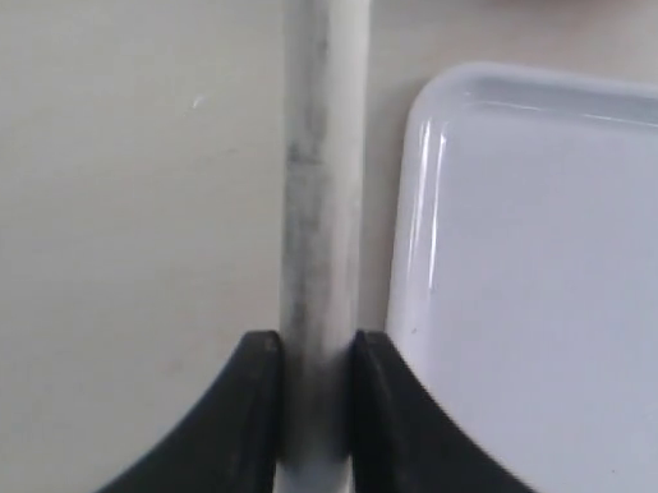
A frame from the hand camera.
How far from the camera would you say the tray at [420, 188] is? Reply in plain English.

The range from the camera to the tray at [420, 188] is 25.0 cm.

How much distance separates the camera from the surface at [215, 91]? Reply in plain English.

The depth of the surface at [215, 91] is 24.8 cm.

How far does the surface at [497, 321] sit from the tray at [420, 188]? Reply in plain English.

The distance separating the tray at [420, 188] and the surface at [497, 321] is roughly 6.0 cm.

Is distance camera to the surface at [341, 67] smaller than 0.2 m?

Yes

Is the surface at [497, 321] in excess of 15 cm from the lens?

Yes

